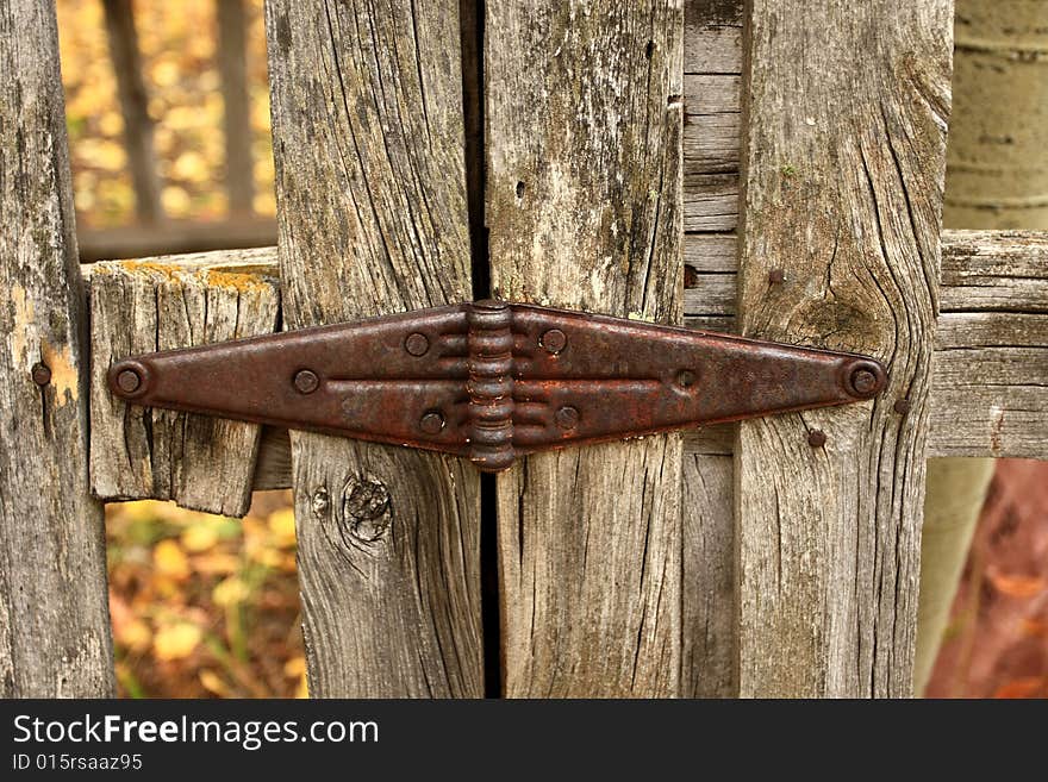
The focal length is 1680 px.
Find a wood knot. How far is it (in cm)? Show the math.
Position in the image: (366, 508)
Edges: (361, 479), (372, 542)
Apparent span = √((372 - 361)² + (542 - 479)²) = 64 px
Real span ≈ 2.8 cm
Depth = focal length × real span / apparent span = 1680 × 2.8 / 64 = 73.5 cm
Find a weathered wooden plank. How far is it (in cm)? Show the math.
Position in the image: (172, 324)
Edges: (162, 498), (191, 255)
Apparent span = √((191 - 162)² + (498 - 255)²) = 245 px
Real span ≈ 10.5 cm
Depth = focal length × real span / apparent span = 1680 × 10.5 / 245 = 72.0 cm
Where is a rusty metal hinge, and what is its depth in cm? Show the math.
Position in the image: (496, 379)
Edges: (108, 379), (883, 379)
Apparent span = 883 - 108 = 775 px
Real span ≈ 32.9 cm
Depth = focal length × real span / apparent span = 1680 × 32.9 / 775 = 71.3 cm
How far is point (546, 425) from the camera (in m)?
0.720
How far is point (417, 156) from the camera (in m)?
0.697
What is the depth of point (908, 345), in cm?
72.1
